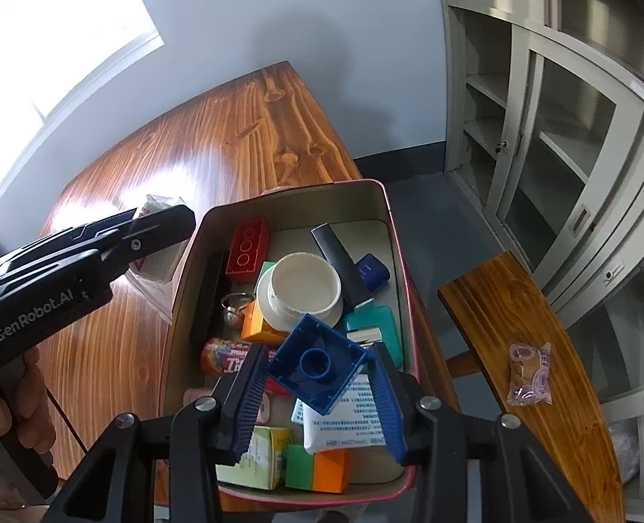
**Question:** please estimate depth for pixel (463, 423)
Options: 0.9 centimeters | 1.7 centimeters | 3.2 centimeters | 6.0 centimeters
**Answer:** 6.0 centimeters

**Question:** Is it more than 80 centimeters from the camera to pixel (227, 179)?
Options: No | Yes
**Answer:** No

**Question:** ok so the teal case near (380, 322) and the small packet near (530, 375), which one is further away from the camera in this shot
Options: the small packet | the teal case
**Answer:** the small packet

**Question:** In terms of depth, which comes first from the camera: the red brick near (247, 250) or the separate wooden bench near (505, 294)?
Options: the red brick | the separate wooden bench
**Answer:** the red brick

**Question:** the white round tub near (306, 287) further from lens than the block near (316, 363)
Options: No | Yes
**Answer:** Yes

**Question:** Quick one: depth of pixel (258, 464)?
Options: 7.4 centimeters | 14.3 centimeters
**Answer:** 14.3 centimeters

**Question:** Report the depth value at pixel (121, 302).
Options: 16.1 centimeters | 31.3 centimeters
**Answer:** 31.3 centimeters

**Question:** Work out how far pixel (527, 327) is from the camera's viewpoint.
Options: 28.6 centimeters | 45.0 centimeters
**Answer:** 45.0 centimeters

